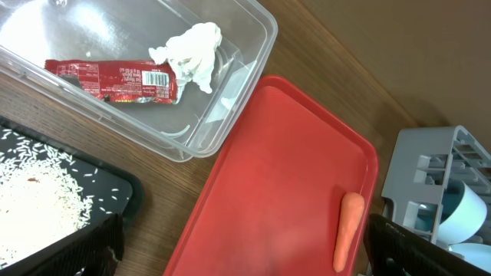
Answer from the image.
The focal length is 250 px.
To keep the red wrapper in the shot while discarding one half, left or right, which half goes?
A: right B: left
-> A
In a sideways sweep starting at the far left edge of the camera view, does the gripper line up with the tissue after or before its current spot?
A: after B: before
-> B
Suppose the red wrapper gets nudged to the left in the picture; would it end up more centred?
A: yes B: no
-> B
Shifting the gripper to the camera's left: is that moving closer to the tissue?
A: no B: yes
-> B
